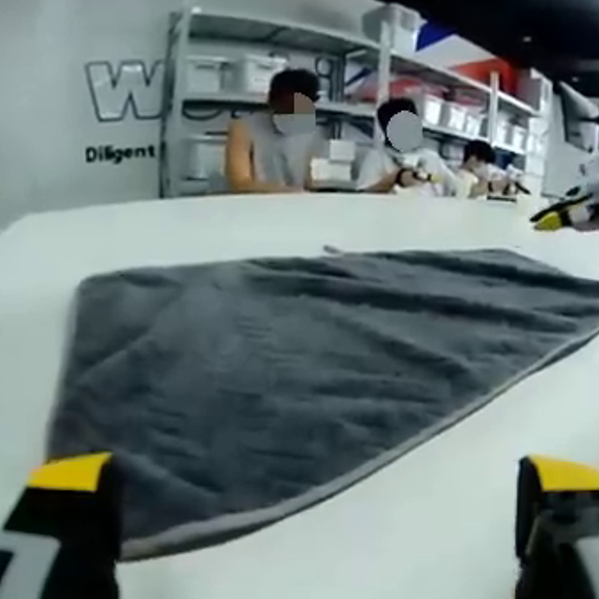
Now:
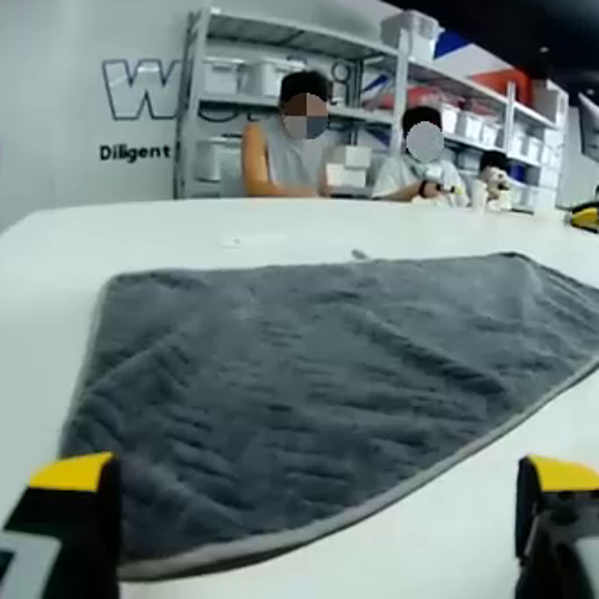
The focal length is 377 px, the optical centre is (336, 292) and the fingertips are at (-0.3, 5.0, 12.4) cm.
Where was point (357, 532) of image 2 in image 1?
[324, 508]
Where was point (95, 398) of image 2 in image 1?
[78, 395]
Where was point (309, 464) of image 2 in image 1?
[277, 447]
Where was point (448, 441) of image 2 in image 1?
[410, 422]
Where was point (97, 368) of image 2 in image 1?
[75, 365]
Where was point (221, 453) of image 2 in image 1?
[196, 440]
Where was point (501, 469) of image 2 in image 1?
[466, 447]
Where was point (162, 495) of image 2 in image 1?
[142, 480]
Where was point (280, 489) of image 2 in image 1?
[250, 470]
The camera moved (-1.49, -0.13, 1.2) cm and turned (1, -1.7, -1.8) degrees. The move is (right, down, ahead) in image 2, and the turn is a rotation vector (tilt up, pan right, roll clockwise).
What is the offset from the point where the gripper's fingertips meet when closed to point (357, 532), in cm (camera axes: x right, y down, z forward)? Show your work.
In image 1: (324, 508)
Lens distortion: too large to triangulate
Depth: about 13.7 cm
Right of the camera: about 0.9 cm
Down from the camera: about 10.2 cm
Offset = (right, down, depth) - fingertips = (0.9, 10.2, 13.7) - (-0.3, 5.0, 12.4) = (1.2, 5.2, 1.3) cm
Between the fingers? no
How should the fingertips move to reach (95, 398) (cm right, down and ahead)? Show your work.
In image 1: (78, 395)
Lens distortion: too large to triangulate
Depth: about 17.7 cm
Right of the camera: about -13.7 cm
Down from the camera: about 6.1 cm
Offset = (right, down, depth) - fingertips = (-13.7, 6.1, 17.7) - (-0.3, 5.0, 12.4) = (-13.4, 1.1, 5.3) cm
Between the fingers? no
